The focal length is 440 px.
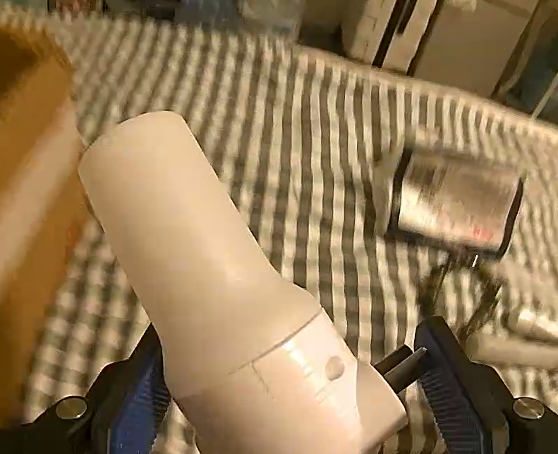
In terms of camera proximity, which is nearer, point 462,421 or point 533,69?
point 462,421

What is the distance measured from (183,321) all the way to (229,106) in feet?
1.070

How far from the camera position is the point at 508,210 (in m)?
0.330

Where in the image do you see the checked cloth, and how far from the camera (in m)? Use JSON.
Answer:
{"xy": [244, 124], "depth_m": 0.379}

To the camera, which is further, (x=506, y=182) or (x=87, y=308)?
(x=506, y=182)

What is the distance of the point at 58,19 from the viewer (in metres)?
0.411

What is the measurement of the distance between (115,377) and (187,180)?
0.047 metres

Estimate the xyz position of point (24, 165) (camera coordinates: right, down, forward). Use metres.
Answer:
(-0.113, -0.026, 0.167)

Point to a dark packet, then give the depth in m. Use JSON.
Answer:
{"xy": [449, 202], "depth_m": 0.338}

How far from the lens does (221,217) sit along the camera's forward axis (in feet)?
0.327

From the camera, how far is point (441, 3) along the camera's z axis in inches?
56.46

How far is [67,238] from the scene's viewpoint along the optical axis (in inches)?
9.61

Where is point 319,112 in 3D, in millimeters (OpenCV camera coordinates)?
(39, -111, 412)

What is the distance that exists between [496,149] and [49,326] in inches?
18.06

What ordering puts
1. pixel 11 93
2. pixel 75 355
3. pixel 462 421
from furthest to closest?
1. pixel 75 355
2. pixel 11 93
3. pixel 462 421

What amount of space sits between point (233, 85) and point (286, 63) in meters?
0.061

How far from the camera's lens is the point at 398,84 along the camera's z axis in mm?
451

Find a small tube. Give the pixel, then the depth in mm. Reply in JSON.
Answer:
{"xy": [547, 328], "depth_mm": 301}

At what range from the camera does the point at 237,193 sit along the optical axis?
337 mm

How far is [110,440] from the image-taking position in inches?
2.72
